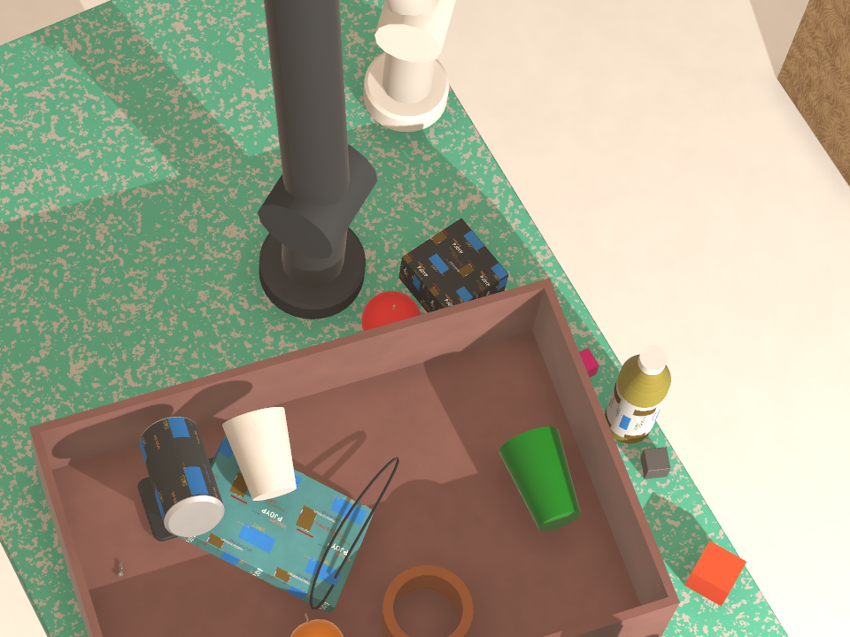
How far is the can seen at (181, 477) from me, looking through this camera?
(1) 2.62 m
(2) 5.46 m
(1)
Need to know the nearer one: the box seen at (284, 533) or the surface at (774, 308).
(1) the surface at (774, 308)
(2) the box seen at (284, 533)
(2)
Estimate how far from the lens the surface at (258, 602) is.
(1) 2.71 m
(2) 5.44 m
(1)
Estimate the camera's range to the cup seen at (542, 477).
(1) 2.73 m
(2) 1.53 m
(1)
